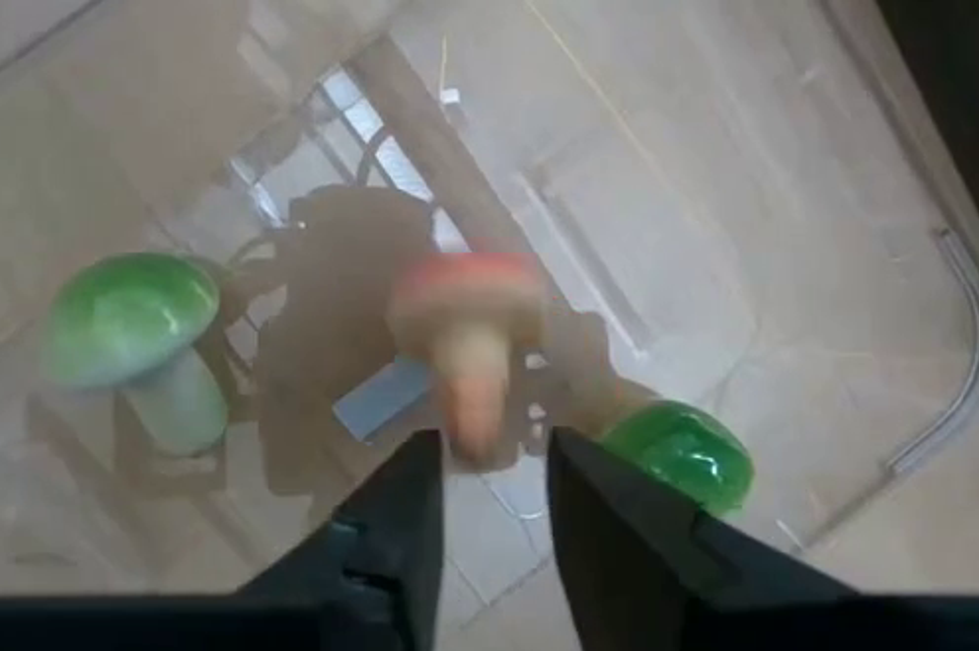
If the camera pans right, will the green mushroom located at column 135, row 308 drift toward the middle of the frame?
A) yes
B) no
B)
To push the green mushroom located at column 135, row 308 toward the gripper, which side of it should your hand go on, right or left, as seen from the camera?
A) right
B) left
B)
